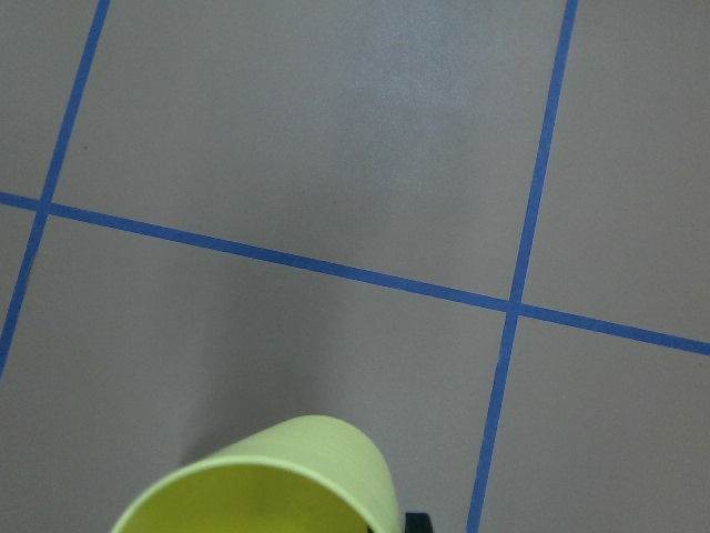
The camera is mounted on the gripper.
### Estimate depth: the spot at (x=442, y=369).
0.423 meters

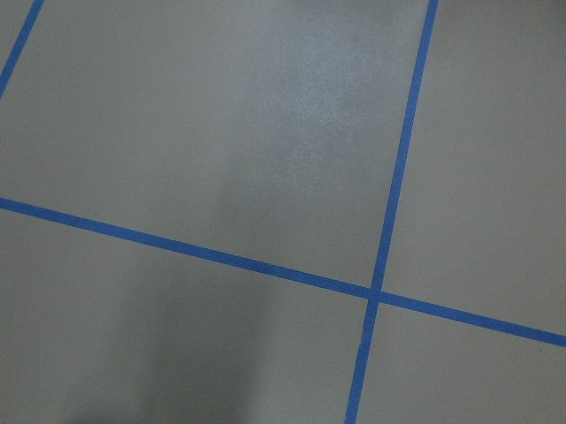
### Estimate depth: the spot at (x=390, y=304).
0.380 meters

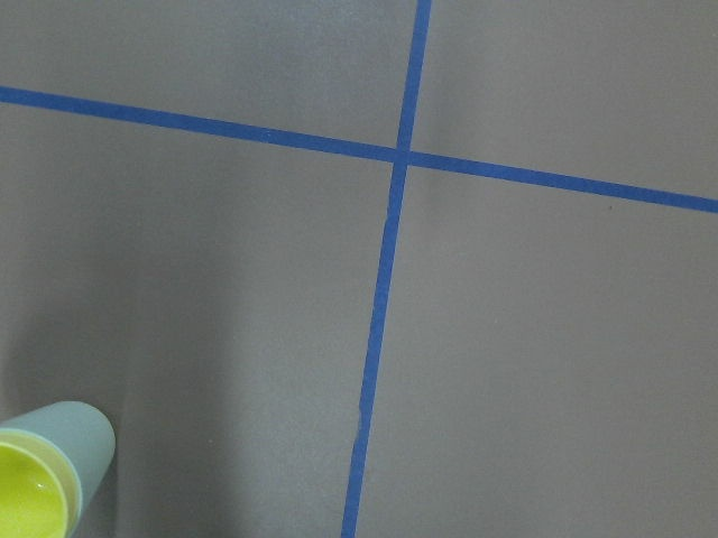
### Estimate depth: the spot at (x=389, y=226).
0.363 meters

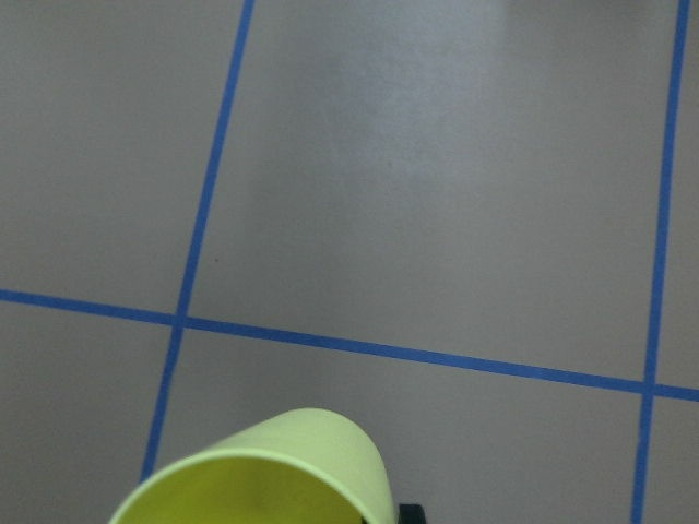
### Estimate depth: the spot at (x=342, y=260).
0.440 meters

